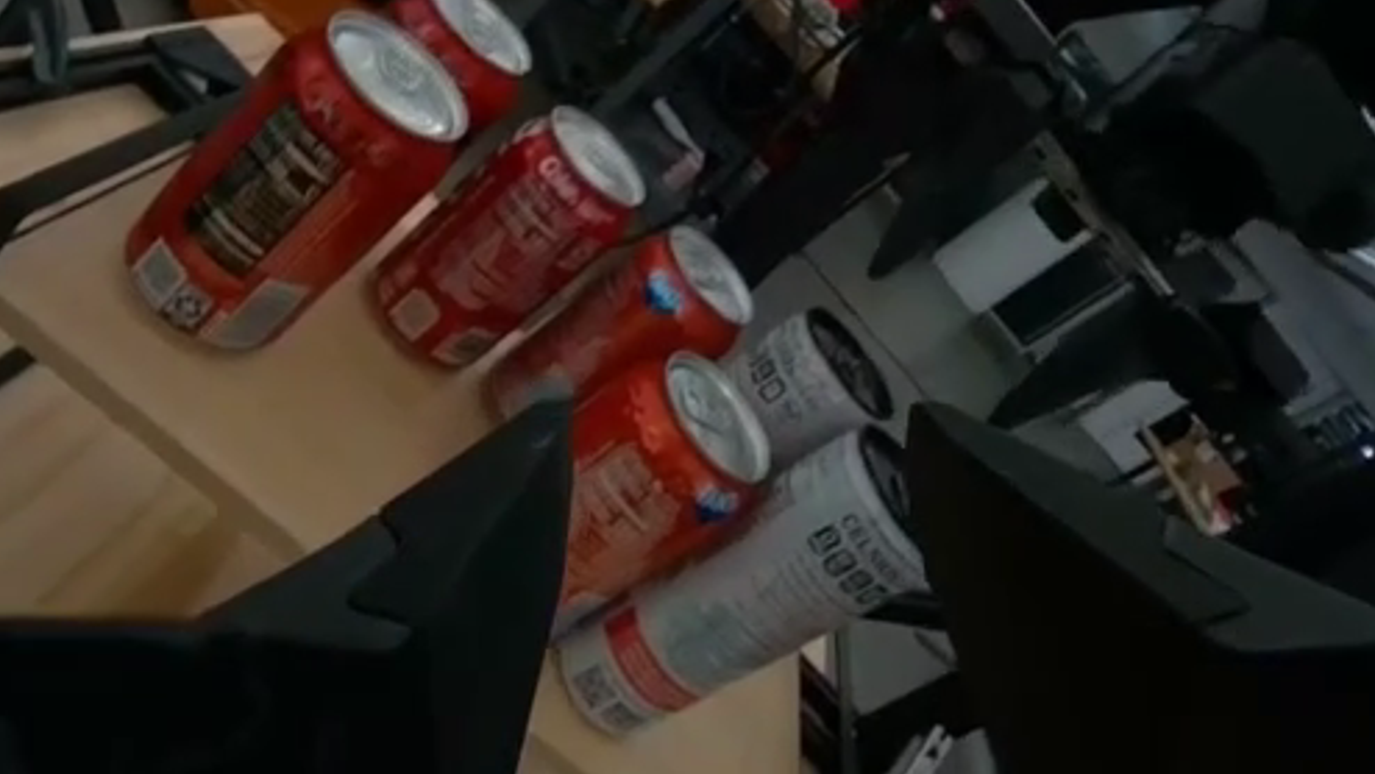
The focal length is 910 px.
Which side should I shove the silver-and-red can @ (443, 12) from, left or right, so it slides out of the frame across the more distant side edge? left
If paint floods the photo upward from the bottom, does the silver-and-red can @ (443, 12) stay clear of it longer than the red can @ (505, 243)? yes
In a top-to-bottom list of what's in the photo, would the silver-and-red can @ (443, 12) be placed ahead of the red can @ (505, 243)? yes
